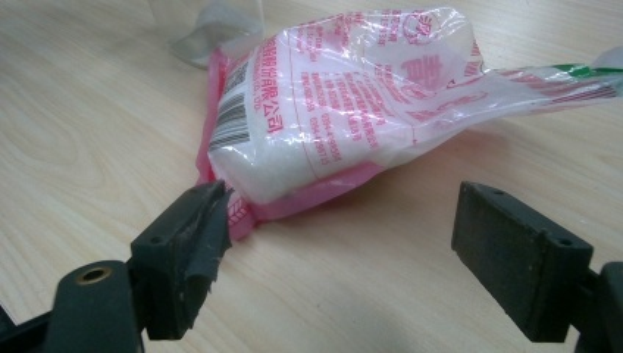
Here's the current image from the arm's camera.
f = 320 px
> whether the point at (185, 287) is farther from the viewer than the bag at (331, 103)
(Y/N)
N
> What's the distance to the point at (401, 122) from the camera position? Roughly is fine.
14 cm, roughly.
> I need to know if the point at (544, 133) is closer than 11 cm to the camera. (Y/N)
N
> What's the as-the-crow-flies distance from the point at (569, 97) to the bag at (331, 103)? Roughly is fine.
Estimated: 11 cm.
